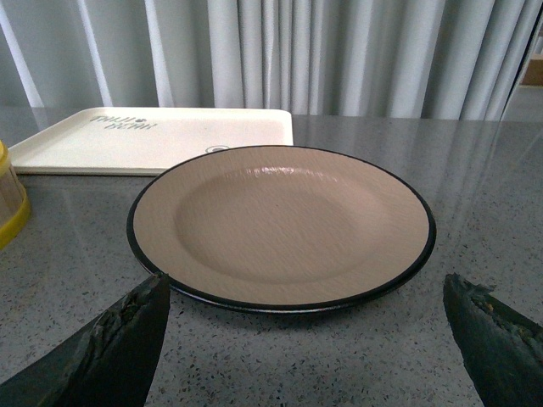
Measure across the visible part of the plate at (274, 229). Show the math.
Actual size ≈ 20.7 cm
Edges: (127, 229), (435, 229)
Size in the image = 435 - 127 = 308 px
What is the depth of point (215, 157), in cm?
32.7
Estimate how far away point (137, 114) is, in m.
0.632
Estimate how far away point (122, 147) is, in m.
0.496
